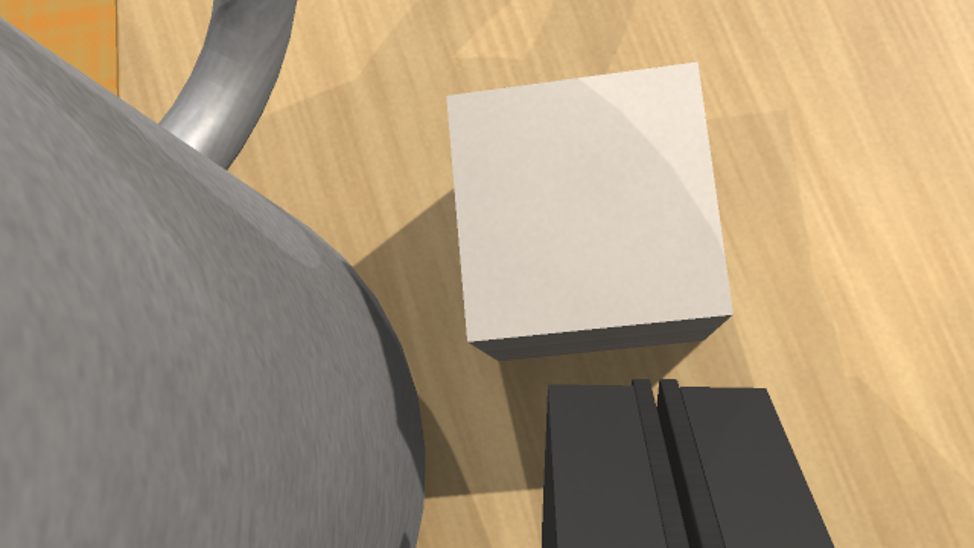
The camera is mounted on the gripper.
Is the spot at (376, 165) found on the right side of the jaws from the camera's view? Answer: No
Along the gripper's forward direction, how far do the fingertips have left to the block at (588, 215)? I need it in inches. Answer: The approach depth from the fingertips to the block at (588, 215) is about 0.6in.
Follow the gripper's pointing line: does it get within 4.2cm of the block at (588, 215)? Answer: Yes
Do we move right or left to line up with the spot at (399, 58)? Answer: To center on the spot at (399, 58), the arm must translate left.
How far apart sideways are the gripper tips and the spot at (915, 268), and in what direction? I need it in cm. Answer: Taken left-right from the claw, the spot at (915, 268) is located 4.1cm to the right.
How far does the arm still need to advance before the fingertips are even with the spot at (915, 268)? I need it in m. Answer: Along where the gripper points, the separation between its tips and the spot at (915, 268) is 0.033m.
